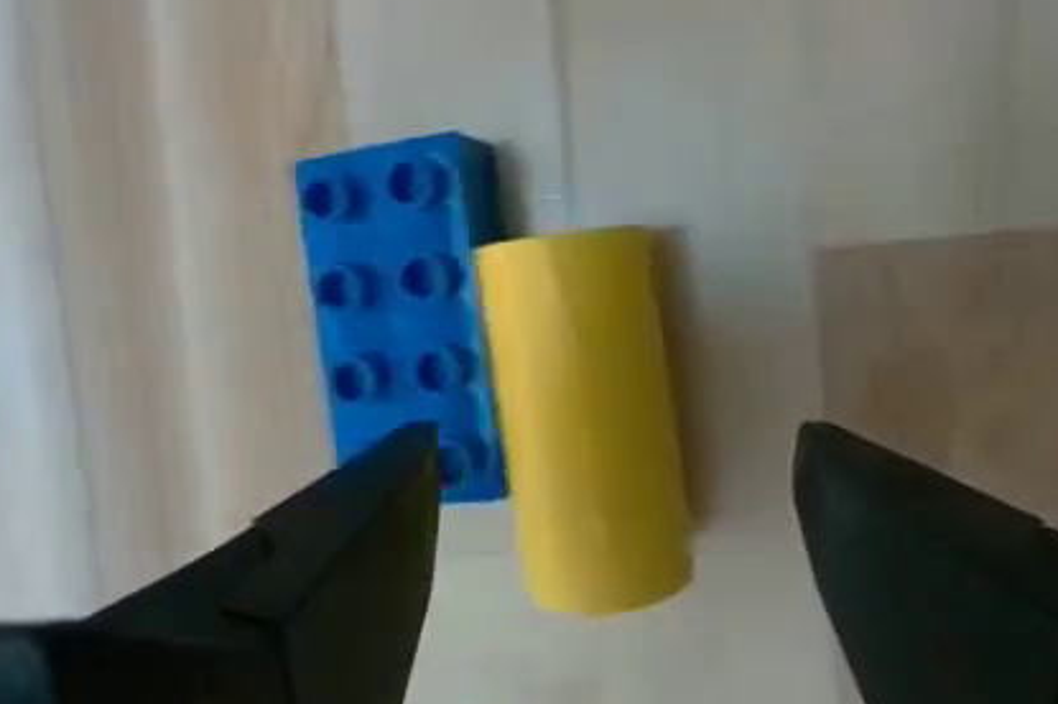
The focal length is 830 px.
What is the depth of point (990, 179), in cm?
13.5
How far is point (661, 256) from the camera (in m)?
0.149
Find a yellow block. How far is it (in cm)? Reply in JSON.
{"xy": [567, 286], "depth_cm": 12.7}
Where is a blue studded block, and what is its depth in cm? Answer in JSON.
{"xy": [401, 210], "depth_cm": 14.0}
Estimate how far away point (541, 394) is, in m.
0.130
